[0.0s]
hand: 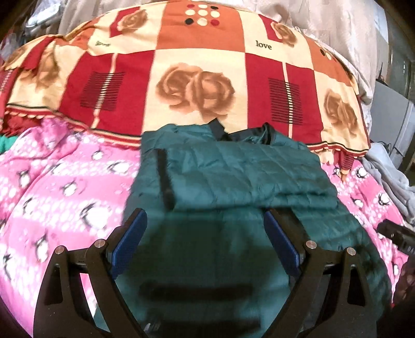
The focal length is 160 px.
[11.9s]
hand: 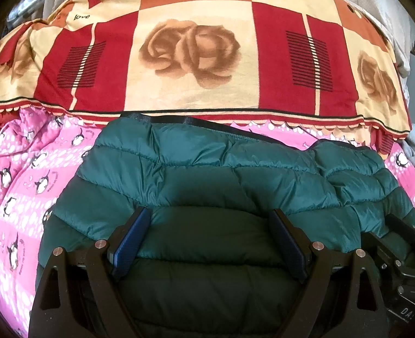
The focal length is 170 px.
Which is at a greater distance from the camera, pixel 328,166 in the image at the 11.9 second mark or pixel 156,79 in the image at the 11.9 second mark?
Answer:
pixel 156,79 in the image at the 11.9 second mark
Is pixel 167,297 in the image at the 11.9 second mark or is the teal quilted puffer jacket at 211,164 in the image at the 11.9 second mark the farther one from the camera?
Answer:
teal quilted puffer jacket at 211,164 in the image at the 11.9 second mark
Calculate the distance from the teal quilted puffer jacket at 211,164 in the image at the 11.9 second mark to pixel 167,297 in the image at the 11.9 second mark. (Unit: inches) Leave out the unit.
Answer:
4.1
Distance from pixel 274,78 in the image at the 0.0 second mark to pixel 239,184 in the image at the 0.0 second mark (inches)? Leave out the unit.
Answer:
15.0
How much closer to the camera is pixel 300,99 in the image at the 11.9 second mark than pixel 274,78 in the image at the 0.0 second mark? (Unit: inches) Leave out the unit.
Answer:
3.9
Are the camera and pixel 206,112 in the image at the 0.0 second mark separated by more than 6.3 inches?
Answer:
yes
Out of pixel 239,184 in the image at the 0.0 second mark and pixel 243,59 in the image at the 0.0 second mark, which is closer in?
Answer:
pixel 239,184 in the image at the 0.0 second mark
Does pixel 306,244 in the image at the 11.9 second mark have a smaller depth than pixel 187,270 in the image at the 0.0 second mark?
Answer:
yes
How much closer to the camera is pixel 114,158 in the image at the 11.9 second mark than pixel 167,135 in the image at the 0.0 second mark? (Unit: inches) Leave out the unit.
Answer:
7.3
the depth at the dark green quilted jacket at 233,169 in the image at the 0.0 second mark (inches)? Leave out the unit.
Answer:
9.2
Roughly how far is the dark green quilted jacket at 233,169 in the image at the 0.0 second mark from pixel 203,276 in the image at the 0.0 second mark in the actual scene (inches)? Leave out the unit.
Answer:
6.0
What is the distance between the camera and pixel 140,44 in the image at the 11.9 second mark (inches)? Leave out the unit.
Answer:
10.6
